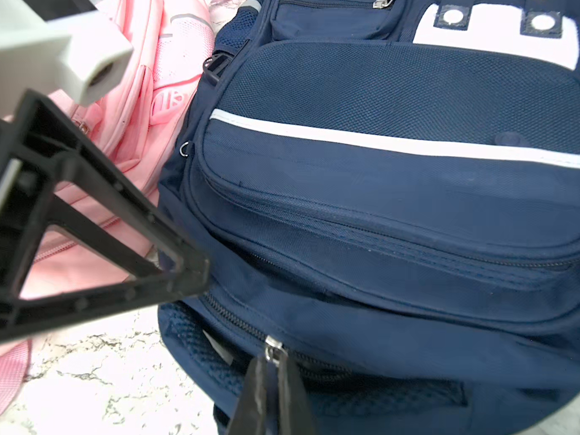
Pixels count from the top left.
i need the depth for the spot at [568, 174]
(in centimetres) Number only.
13

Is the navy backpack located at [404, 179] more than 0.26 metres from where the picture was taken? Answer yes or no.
no

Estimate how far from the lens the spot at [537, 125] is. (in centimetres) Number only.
14

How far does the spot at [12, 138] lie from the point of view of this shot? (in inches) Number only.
3

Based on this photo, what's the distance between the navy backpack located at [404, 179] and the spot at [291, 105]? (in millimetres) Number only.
83

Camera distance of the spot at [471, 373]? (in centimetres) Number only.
12

